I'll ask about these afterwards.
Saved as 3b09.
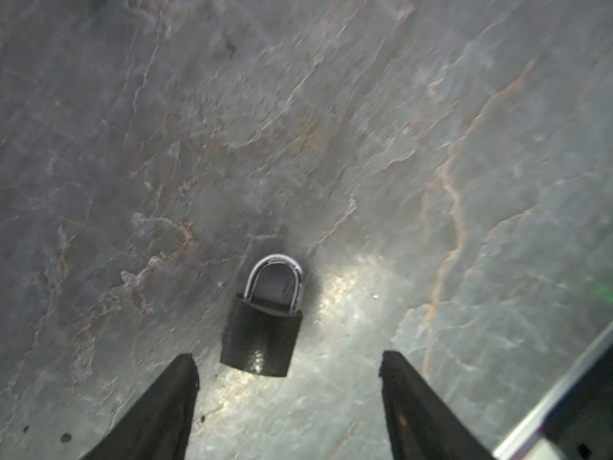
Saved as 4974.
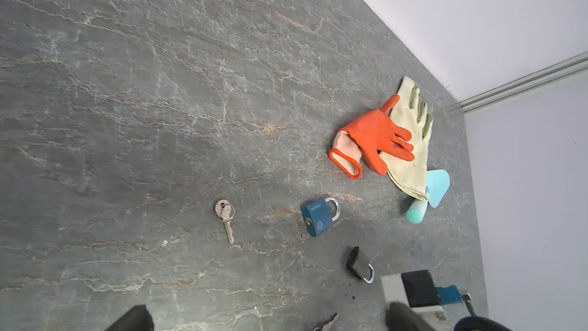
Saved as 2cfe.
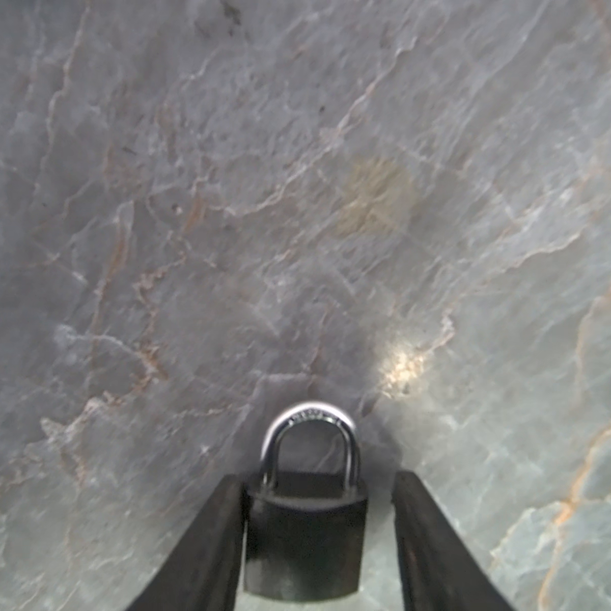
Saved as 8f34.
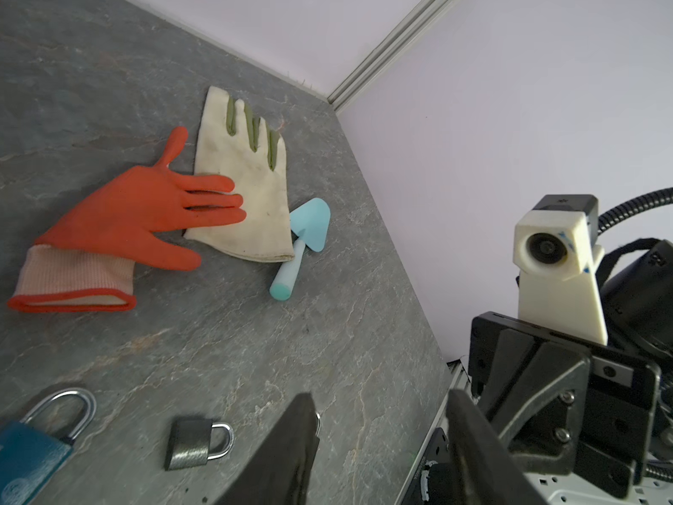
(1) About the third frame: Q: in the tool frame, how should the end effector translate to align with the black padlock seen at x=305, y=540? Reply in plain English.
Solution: Lining up the fingers on the black padlock seen at x=305, y=540 means moving them 1 mm to the left and 3 mm down.
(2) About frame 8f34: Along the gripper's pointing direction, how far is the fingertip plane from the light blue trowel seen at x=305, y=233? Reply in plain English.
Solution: Ignoring sideways offset, the light blue trowel seen at x=305, y=233 is ahead of the fingertips along the gripper's pointing direction by 345 mm.
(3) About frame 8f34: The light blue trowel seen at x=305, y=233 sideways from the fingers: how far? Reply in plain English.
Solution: Laterally, the light blue trowel seen at x=305, y=233 lies away from the gripper tips by 104 mm to the left.
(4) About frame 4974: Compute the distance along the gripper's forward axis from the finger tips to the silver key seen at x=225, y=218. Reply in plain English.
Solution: Along the tool axis, the silver key seen at x=225, y=218 sits beyond the tool tip by 143 mm.
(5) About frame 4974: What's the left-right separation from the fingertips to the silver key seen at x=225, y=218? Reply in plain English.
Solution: The left/right gap between the gripper fingers and the silver key seen at x=225, y=218 measures 37 mm to the left.
